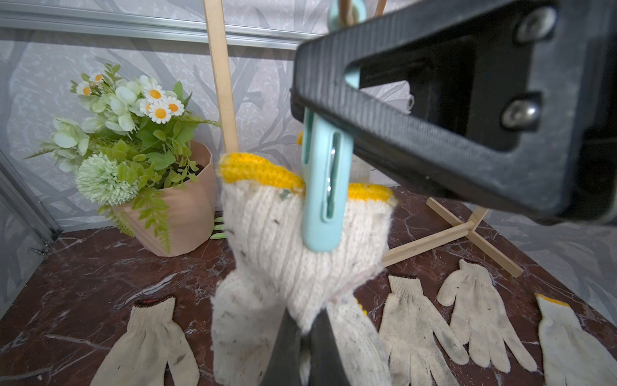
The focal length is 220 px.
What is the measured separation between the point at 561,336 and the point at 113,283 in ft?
2.821

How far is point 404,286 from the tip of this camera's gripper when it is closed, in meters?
0.443

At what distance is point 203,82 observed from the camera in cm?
45.6

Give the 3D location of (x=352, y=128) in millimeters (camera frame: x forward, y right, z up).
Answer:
(64, 13, 17)

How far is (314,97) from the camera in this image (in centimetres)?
6.2

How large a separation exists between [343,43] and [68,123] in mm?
371

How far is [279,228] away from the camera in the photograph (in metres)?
0.078

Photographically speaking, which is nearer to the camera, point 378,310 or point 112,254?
point 378,310

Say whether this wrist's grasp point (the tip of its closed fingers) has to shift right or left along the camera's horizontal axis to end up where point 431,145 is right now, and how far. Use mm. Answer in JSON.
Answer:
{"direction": "right", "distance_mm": 34}

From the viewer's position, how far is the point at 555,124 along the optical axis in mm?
54

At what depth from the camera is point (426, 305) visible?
433 millimetres

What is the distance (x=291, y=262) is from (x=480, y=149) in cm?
6.5

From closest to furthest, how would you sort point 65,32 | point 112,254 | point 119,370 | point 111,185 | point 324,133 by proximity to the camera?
point 324,133 → point 111,185 → point 119,370 → point 65,32 → point 112,254

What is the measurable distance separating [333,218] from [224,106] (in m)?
0.154

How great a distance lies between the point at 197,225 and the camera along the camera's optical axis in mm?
452

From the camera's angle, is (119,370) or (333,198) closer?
(333,198)

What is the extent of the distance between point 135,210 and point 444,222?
0.743 m

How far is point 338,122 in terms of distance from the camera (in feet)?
0.213

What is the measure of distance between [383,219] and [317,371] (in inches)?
2.06

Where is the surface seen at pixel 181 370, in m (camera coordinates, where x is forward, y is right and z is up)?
(0.322, -0.188, -0.249)

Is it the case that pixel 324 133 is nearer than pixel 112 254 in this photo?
Yes

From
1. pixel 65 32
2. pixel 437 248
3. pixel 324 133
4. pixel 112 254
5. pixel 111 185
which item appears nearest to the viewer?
pixel 324 133

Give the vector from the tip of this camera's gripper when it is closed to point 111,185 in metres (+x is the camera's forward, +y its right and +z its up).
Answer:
(0.169, -0.240, 0.059)

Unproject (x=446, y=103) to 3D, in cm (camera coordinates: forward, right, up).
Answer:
(9.2, 6.0, 3.6)

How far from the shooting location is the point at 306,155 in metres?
0.078

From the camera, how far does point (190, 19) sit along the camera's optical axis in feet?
1.288

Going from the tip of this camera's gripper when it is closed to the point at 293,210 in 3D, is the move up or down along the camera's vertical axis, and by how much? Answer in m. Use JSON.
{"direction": "up", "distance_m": 0.044}
